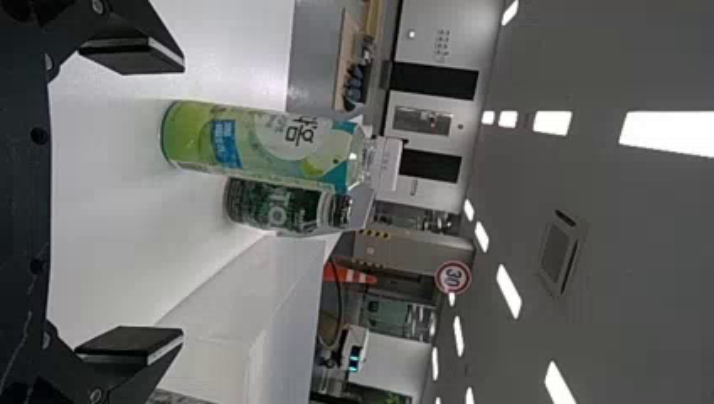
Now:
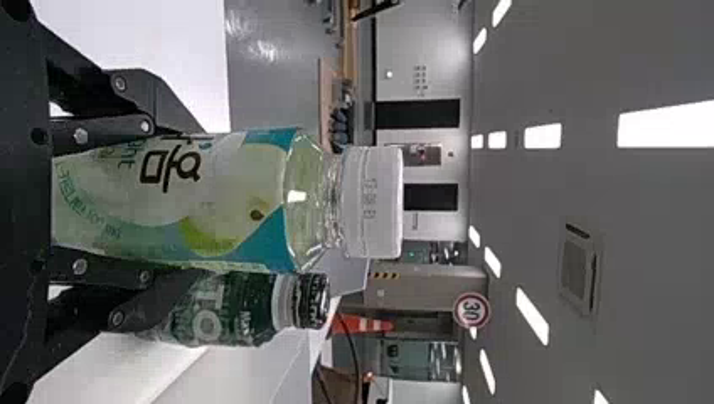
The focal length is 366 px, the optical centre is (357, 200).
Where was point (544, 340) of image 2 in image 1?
[515, 315]
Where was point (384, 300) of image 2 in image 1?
[372, 257]
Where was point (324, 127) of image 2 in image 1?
[339, 81]
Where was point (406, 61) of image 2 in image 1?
[431, 23]
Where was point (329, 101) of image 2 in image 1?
[348, 56]
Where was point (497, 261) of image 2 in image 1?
[486, 236]
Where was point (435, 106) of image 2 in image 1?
[452, 75]
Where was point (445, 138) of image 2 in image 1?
[457, 110]
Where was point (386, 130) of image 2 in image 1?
[400, 92]
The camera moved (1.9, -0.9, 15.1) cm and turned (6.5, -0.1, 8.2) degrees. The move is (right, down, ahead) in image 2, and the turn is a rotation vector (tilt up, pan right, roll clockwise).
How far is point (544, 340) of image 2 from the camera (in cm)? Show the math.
Match in image 1: (515, 315)
Lens distortion: small
Without the rotation = (515, 315) rotated by (-6.5, 0.1, -8.2) degrees = (541, 337)
Shift in x = 541 − 544 = -3 px, too small to triangulate
Estimated depth ≈ 463.8 cm
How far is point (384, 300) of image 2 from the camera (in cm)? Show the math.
Match in image 1: (372, 257)
Lens distortion: small
Without the rotation = (372, 257) rotated by (-6.5, 0.1, -8.2) degrees = (384, 297)
Shift in y = 297 − 300 = -3 px, too small to triangulate
Estimated depth ≈ 816.0 cm
